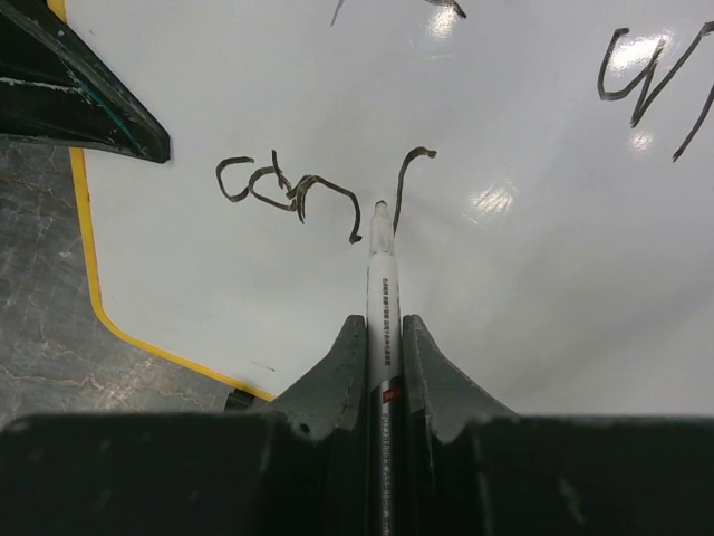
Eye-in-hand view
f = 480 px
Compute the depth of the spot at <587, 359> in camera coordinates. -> Roughly 20.7 centimetres from the viewpoint.
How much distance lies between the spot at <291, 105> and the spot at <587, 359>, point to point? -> I'd say 16.3 centimetres.
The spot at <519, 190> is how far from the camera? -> About 17.0 centimetres.
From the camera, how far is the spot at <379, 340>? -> The camera is 11.6 centimetres from the spot at <379, 340>.
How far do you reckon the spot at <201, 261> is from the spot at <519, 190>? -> About 15.4 centimetres.
